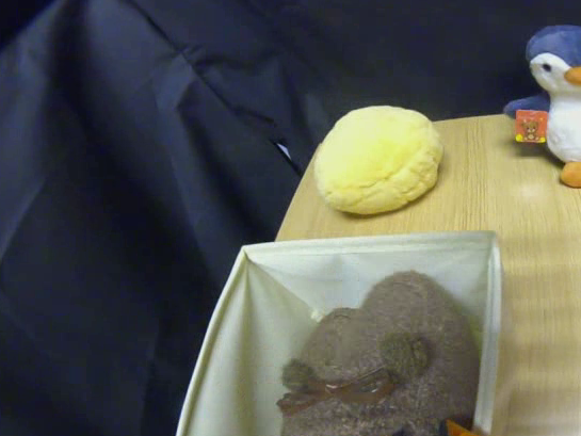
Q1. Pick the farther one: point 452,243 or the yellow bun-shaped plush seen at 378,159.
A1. yellow bun-shaped plush seen at 378,159

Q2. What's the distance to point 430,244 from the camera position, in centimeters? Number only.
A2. 19.0

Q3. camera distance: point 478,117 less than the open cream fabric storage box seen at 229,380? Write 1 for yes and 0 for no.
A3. 0

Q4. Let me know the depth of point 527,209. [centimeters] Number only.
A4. 33.0

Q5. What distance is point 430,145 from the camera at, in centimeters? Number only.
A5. 37.3

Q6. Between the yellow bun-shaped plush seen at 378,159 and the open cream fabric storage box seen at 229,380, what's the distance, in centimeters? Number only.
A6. 28.6

